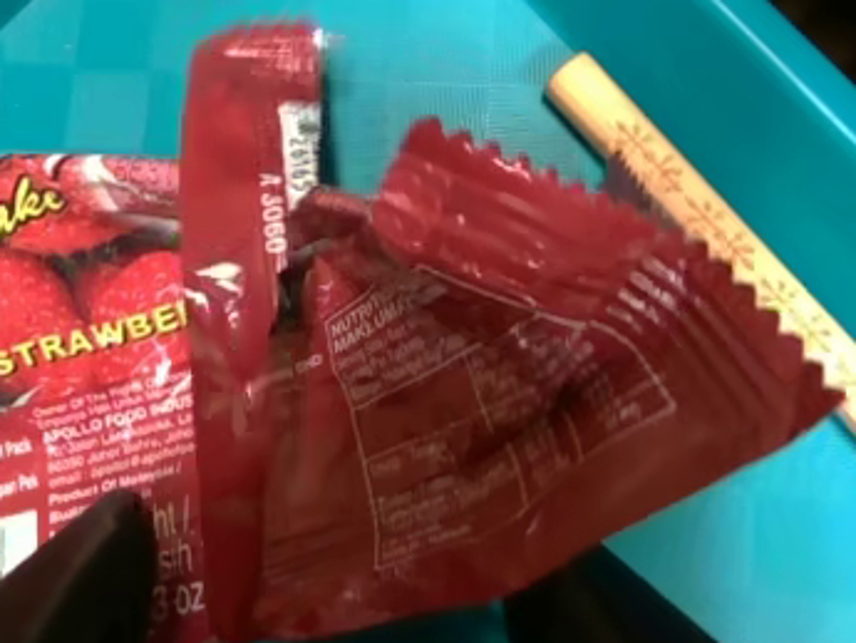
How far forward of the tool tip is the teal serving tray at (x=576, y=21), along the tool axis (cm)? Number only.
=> 4
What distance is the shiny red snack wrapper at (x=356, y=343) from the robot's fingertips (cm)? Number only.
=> 3
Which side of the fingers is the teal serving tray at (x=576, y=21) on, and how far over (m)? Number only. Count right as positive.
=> 0.03
